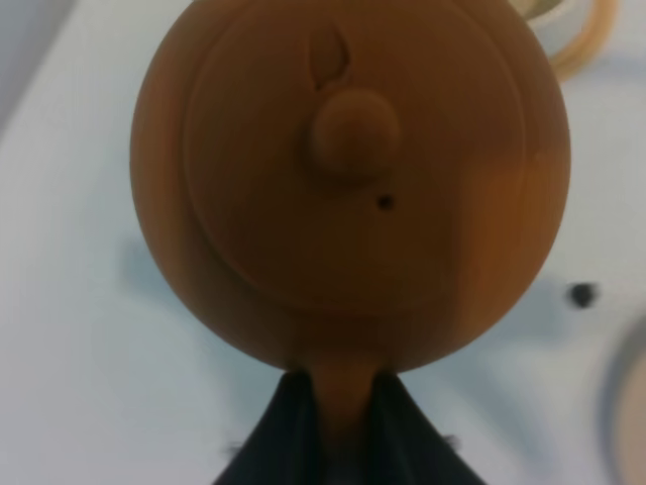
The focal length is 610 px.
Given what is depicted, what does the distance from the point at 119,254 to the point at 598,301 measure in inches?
9.03

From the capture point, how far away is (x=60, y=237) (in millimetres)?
342

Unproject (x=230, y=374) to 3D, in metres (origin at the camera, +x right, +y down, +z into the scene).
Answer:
(-0.042, 0.064, 0.288)

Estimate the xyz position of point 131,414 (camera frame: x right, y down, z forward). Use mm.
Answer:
(-94, 88, 308)

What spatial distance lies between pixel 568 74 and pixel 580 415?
0.131 metres

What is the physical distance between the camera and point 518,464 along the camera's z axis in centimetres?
23.4

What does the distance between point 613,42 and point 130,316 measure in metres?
0.252

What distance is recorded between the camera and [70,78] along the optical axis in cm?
35.6

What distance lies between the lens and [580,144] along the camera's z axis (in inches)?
9.47

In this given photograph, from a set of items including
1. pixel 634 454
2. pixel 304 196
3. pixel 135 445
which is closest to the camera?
pixel 304 196

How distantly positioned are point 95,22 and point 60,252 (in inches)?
5.21

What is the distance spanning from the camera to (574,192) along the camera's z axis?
23.8cm

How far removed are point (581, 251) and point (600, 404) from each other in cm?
5.6

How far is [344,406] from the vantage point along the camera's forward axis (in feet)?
0.326

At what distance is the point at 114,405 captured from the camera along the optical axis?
1.026 ft

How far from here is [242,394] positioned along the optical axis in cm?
28.4

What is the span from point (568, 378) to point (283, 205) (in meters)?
0.176

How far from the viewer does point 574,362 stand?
0.231m

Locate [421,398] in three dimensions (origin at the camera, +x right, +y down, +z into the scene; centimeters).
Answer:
(4.1, 6.5, 25.1)

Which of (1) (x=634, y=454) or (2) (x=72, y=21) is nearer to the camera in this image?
(1) (x=634, y=454)

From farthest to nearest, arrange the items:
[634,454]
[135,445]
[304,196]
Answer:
[135,445] → [634,454] → [304,196]

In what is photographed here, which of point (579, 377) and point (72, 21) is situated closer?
point (579, 377)

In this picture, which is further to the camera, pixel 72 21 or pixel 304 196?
pixel 72 21
